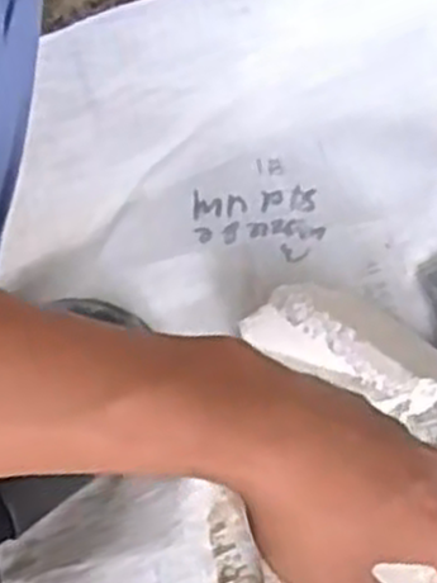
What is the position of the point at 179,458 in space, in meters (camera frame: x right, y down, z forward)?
(-0.013, 0.057, 0.352)

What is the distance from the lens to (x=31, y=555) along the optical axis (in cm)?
64.8

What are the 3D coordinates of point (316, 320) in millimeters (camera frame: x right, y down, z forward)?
(60, 17, 613)

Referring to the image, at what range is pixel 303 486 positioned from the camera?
0.366m

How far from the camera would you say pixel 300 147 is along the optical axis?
0.723 metres

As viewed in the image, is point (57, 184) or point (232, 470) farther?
point (57, 184)

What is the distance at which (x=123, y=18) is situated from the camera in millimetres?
670

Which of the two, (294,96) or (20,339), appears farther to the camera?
(294,96)

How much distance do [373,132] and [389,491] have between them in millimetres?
401

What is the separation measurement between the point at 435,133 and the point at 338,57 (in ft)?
0.302

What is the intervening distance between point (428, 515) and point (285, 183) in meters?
0.362

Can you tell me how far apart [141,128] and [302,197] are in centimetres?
12.4

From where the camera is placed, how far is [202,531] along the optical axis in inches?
25.87

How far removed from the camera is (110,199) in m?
0.690

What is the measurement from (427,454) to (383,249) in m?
0.315

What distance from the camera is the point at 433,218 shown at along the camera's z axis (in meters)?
0.715

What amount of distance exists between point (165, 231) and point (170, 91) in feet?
0.322

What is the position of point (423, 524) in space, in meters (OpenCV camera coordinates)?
(0.080, 0.090, 0.395)

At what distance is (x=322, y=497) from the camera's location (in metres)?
0.370

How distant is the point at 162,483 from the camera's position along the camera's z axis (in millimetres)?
657
